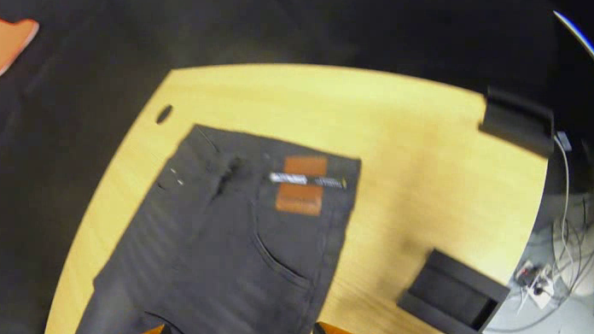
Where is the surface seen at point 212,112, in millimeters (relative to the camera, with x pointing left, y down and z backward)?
(140, -111, -448)

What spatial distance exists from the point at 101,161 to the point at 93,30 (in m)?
0.389

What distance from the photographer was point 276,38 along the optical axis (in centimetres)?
68.7

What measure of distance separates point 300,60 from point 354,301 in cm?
73.2

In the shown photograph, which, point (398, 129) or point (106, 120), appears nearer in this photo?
point (398, 129)

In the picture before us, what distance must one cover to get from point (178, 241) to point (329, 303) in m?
0.222

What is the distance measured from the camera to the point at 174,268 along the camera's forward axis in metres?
0.300

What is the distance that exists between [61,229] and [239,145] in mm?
584

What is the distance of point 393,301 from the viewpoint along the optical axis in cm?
18.6

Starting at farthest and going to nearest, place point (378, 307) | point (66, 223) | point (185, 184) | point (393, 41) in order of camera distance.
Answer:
point (393, 41) > point (66, 223) > point (185, 184) > point (378, 307)

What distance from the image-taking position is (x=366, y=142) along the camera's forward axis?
275 millimetres

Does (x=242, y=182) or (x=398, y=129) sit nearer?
(x=398, y=129)

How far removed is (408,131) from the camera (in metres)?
0.258

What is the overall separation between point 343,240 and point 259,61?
0.674 m

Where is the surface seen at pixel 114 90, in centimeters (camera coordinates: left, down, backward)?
(42.2, -23.8, -53.7)

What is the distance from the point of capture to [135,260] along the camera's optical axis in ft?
1.157

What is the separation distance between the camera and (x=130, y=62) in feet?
1.789

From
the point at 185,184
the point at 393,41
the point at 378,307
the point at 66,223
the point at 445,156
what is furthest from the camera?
the point at 393,41

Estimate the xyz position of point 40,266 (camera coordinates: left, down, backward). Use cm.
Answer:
(69.1, 28.0, -44.7)

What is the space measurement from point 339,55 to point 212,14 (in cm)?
36.8

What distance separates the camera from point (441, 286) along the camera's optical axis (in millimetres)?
168

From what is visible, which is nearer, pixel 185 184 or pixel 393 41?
pixel 185 184

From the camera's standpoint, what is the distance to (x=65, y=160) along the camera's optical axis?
0.475 metres
